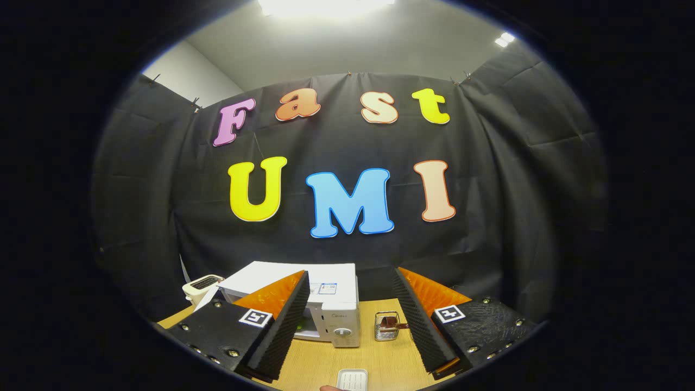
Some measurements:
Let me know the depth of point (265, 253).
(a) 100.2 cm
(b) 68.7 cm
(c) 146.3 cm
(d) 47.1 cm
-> b
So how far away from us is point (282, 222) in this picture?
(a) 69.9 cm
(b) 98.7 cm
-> a
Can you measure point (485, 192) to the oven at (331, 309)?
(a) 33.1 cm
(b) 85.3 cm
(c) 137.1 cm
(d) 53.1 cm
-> b
